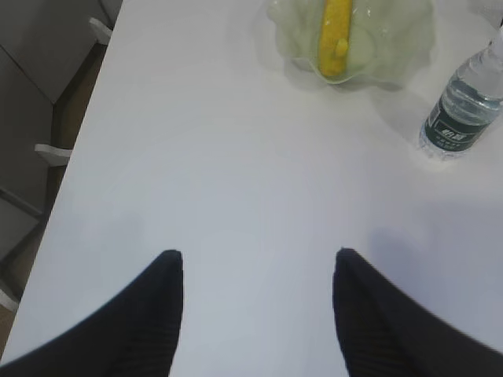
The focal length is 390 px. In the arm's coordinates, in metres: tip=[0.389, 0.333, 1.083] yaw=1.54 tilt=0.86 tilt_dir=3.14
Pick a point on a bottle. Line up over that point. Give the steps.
Bottle: at (468, 105)
Spot straight below the gripper: (264, 353)
Offset right in the image: about 0.204 m
Offset up in the image: about 0.216 m
Image right, in the arm's axes = (cos(yaw), sin(yaw)) = (cos(1.54), sin(1.54)) = (0.031, 1.000)
Image up, in the arm's axes = (-sin(yaw), cos(yaw)) = (-1.000, 0.031)
Move = offset right * image right + offset up * image up = 0.204 * (0.031, 1.000) + 0.216 * (-1.000, 0.031) = (-0.210, 0.211) m
Goal = tip + move = (0.389, 0.333) + (-0.210, 0.211) = (0.179, 0.544) m
Length of the move = sqrt((-0.210)^2 + 0.211^2) = 0.298 m
Lined up before the move (within 0.02 m)? 0.298 >= 0.02, so no
